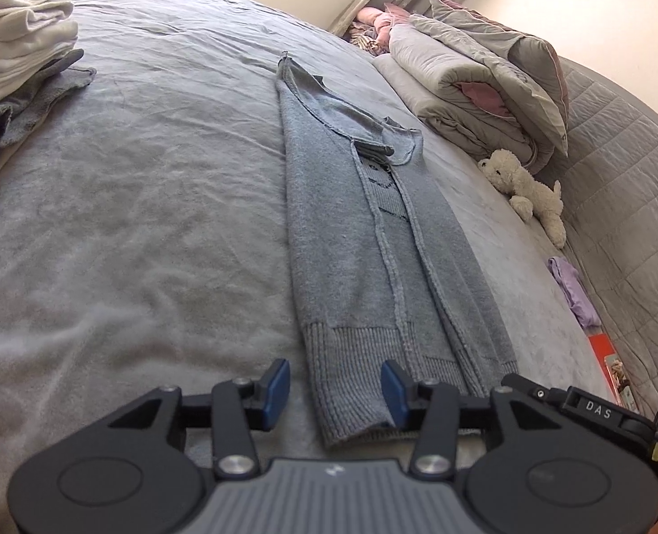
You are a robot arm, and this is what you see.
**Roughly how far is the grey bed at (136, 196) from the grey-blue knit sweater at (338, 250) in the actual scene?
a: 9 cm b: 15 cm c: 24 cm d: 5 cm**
b

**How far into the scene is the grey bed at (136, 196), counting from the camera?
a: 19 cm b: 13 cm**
a

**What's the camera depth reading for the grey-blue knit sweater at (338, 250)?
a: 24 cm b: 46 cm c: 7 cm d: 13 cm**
a

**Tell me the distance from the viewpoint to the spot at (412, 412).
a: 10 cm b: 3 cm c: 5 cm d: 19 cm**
a

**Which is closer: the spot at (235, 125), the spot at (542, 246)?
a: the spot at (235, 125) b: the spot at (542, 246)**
a

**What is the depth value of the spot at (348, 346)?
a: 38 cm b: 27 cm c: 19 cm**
c

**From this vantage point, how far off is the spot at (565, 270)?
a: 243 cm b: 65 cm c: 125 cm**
b

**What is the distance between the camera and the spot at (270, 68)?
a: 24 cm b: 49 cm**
b

